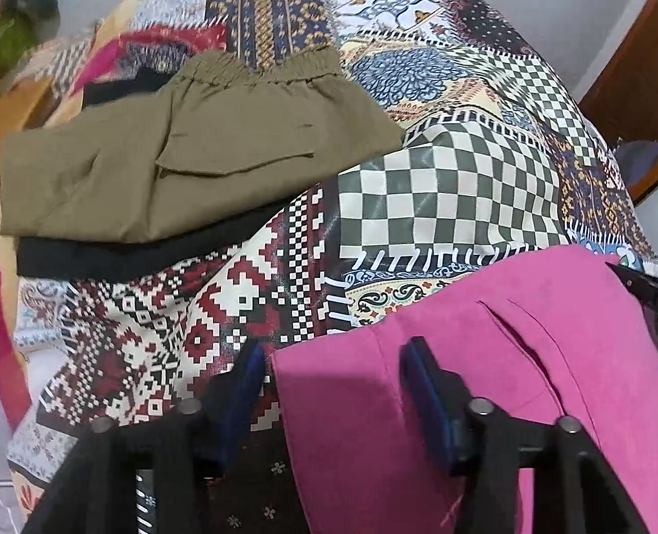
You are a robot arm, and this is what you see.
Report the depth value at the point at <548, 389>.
About 3.7 inches from the camera.
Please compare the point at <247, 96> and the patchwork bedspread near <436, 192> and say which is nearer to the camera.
The patchwork bedspread near <436, 192> is the nearer one.
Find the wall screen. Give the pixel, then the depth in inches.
No wall screen in view, so I can't say.
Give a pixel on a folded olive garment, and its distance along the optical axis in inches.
<189, 151>, 8.3 inches
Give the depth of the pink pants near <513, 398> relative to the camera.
3.6 inches from the camera.
